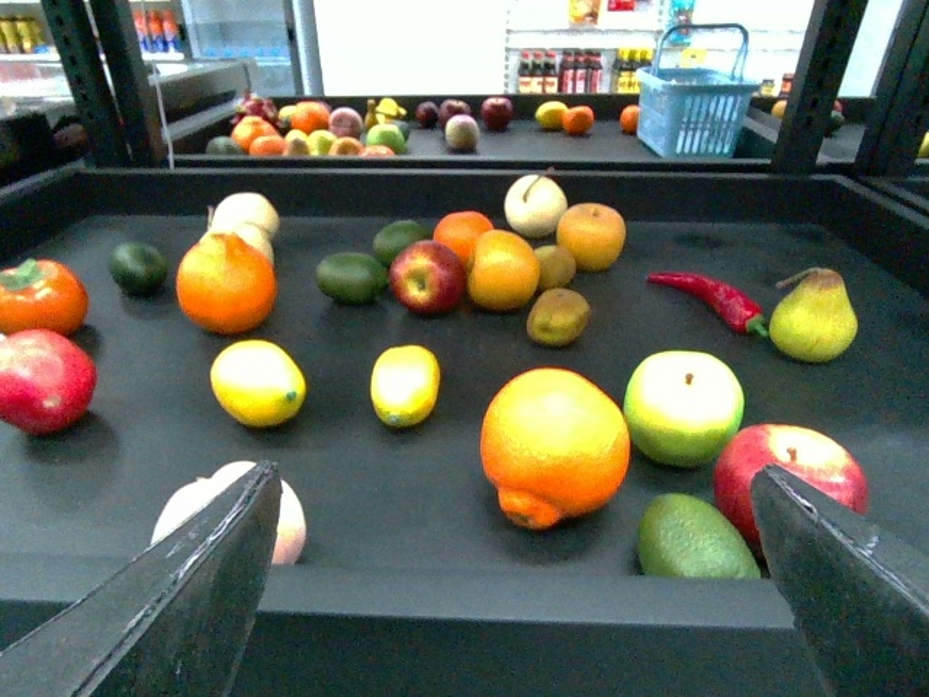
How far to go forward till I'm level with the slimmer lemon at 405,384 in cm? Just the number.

32.3

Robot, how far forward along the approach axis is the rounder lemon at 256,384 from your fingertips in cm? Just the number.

30.4

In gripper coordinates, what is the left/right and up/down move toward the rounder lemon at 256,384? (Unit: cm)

left 17.2, down 17.6

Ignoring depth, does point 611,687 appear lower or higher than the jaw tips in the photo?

lower

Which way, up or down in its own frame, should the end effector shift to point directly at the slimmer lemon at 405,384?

down

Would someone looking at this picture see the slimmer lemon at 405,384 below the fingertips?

no

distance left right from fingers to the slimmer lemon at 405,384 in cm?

left 5.7

